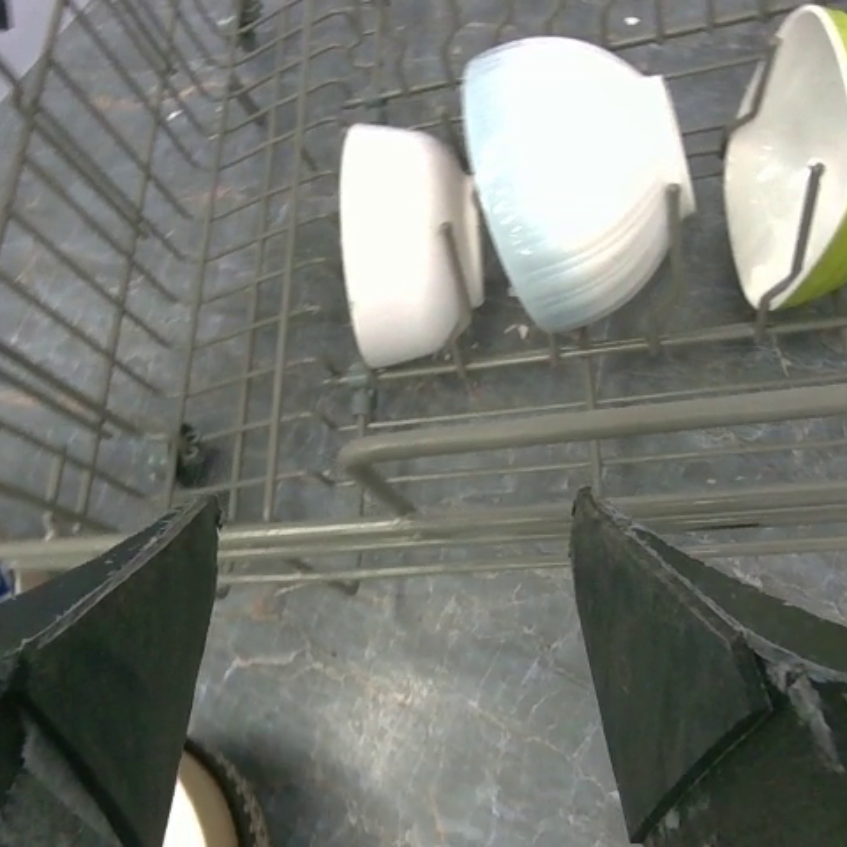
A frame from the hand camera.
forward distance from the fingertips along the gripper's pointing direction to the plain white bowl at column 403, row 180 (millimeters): 186
